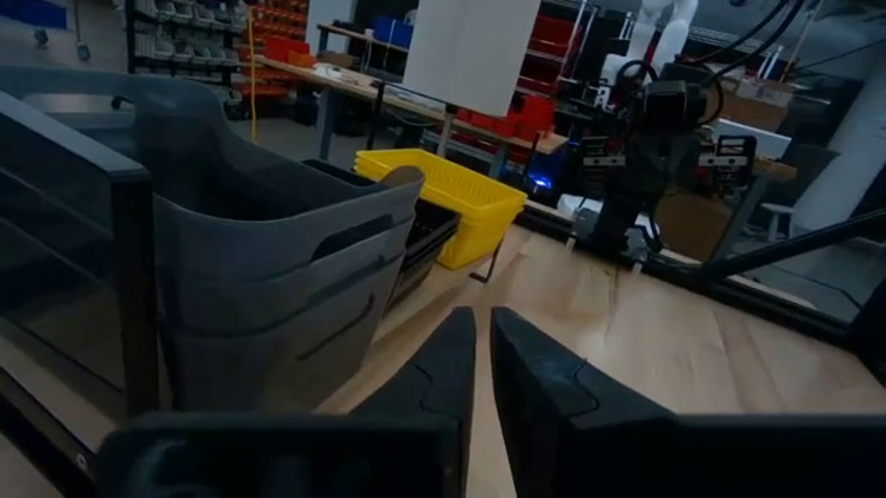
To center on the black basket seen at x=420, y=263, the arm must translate left.
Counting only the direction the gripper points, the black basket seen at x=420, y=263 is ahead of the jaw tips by 215 millimetres.
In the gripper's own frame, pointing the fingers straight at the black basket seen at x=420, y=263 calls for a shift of 31 millimetres left and 66 millimetres down.
